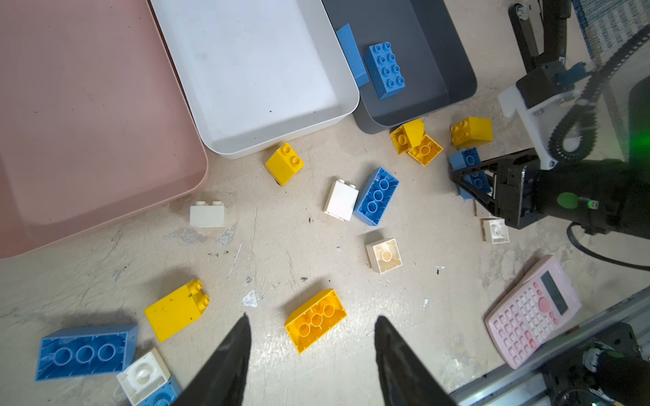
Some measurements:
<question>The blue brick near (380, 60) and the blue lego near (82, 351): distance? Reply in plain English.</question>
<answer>They're about 433 millimetres apart.</answer>
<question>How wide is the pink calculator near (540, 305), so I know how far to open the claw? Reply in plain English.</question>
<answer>I'd estimate 81 millimetres.</answer>
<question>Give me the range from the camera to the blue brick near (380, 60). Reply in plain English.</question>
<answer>Close to 303 millimetres.</answer>
